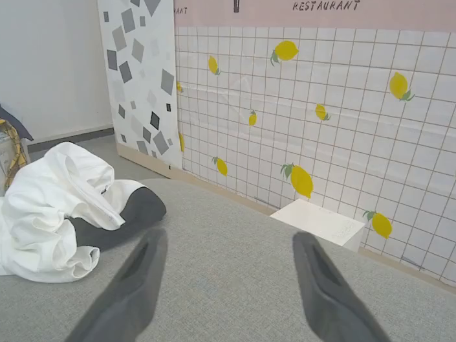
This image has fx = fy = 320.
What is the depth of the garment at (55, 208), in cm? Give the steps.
Physical size ≈ 16.4 cm
Edges: (15, 274), (90, 154)
Size in the image = sqrt((90 - 15)^2 + (274 - 154)^2) = 142 px
Depth = focal length * physical size / size in the image = 320 * 16.4 / 142 = 37.0 cm
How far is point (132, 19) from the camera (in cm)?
120.3
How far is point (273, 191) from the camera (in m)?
1.013
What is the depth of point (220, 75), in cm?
100.4
